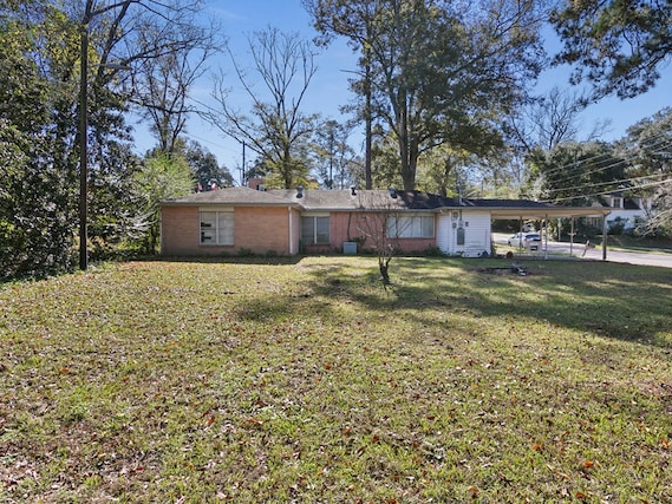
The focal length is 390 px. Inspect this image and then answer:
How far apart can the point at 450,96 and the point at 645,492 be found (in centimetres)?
2138

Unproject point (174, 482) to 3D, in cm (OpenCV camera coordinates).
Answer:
(-109, 155, 268)

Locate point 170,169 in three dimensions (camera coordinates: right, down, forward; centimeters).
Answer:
(-666, -334, 1607)

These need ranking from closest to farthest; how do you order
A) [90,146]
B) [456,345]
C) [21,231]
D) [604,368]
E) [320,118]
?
[604,368] → [456,345] → [21,231] → [90,146] → [320,118]

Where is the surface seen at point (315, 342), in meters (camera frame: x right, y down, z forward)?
(-0.27, 1.26, 5.47)

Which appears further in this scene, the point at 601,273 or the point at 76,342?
the point at 601,273

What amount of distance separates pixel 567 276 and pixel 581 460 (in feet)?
37.2

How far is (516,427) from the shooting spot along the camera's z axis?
332 centimetres

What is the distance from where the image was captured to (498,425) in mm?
3358

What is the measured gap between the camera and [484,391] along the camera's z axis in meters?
3.99

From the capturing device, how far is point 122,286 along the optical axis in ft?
29.0

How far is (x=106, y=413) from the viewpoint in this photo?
353 centimetres

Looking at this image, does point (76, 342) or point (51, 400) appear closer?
point (51, 400)

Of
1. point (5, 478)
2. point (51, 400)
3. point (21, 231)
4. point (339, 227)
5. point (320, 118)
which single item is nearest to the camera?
point (5, 478)

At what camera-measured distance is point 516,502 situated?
245cm

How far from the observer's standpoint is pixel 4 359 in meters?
4.57

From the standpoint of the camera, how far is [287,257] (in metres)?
16.4

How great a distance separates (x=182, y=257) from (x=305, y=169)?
57.6 feet

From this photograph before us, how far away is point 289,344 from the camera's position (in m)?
5.40

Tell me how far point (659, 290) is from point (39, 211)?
15672mm

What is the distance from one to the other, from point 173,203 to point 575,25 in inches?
573

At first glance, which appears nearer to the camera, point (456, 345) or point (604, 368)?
point (604, 368)

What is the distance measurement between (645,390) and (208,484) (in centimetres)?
431
